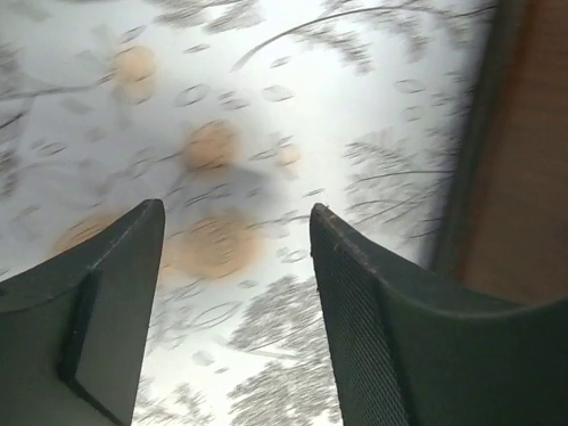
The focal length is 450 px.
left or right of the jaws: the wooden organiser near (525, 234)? Right, no doubt.
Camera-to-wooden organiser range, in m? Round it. About 0.16 m.
